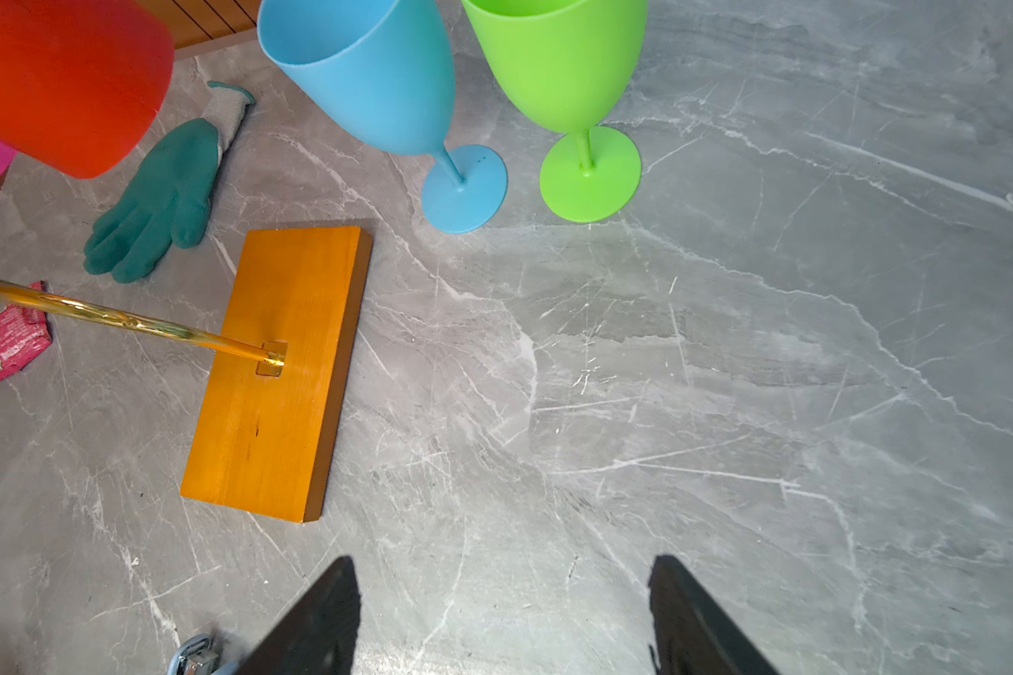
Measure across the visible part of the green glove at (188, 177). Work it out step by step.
True size ≈ 21.7 cm
Opposite edges: (113, 276), (251, 96)
Size in pixels = √((251 - 113)² + (276 - 96)²) = 227 px
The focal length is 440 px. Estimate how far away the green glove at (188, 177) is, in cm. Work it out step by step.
Depth = focal length · true size / size in pixels = 440 · 21.7 / 227 = 42.1 cm
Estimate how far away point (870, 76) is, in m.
0.28
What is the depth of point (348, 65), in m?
0.20
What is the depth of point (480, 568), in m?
0.28
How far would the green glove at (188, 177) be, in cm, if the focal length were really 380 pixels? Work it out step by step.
Depth = focal length · true size / size in pixels = 380 · 21.7 / 227 = 36.3 cm
